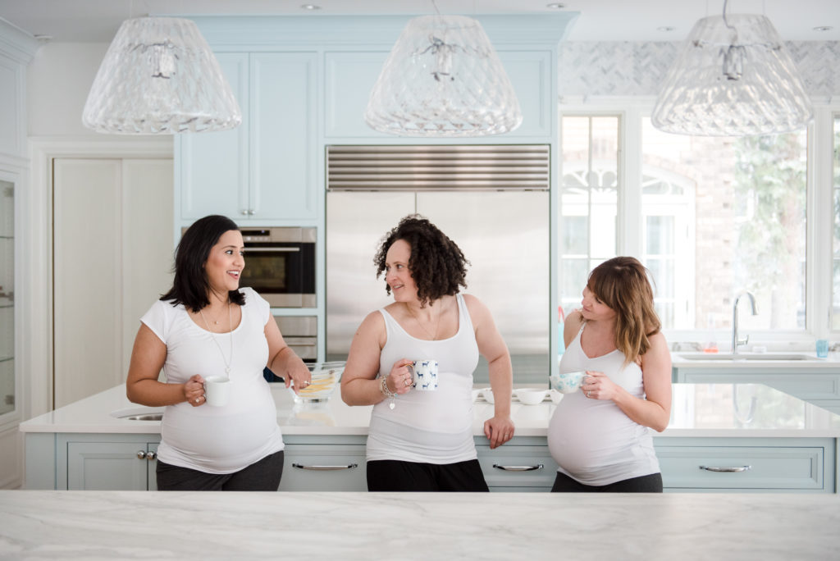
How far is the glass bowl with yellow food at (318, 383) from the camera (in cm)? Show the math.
Endpoints: (296, 401), (345, 362)
Actual span ≈ 21.0 cm
Span in the image = sqrt((345 - 296)^2 + (401 - 362)^2) = 63 px
Focal length ≈ 720 px
Depth = focal length * actual span / span in the image = 720 * 21.0 / 63 = 240.0 cm
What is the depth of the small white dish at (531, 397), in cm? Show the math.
Endpoints: (514, 393), (547, 393)
Actual span ≈ 11.2 cm
Span in the image = 547 - 514 = 33 px
Depth = focal length * actual span / span in the image = 720 * 11.2 / 33 = 244.4 cm
